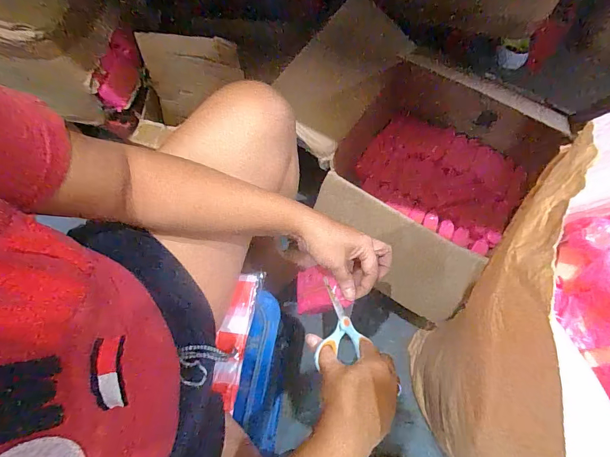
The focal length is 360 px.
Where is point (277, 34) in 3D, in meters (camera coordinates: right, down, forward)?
(-0.048, -0.342, 0.631)

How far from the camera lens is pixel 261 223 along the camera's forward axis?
0.412m

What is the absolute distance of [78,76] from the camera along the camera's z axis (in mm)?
716

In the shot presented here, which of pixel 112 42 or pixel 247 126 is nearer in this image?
pixel 247 126

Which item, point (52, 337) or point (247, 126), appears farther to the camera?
point (247, 126)

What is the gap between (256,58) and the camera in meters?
0.685

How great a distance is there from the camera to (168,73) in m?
0.754

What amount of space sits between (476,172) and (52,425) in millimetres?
838

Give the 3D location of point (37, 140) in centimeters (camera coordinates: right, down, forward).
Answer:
(-21.0, -6.9, 28.1)

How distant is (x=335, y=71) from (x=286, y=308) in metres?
0.506

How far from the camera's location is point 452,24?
0.566 metres

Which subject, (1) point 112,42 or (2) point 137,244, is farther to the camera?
(1) point 112,42

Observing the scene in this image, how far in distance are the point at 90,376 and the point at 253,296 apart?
1.003 feet

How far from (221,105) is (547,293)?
0.412 m

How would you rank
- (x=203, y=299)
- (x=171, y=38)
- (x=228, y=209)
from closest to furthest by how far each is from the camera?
(x=228, y=209) → (x=203, y=299) → (x=171, y=38)

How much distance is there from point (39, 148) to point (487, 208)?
793mm

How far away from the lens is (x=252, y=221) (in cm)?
41.1

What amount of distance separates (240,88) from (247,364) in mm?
389

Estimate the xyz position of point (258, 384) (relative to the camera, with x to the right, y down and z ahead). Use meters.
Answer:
(-0.069, 0.227, 0.524)

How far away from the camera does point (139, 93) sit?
0.793 metres

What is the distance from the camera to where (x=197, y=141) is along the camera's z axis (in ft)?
1.587

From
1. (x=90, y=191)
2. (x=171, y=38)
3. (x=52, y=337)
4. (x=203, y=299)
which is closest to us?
(x=52, y=337)

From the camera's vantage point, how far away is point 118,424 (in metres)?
0.251
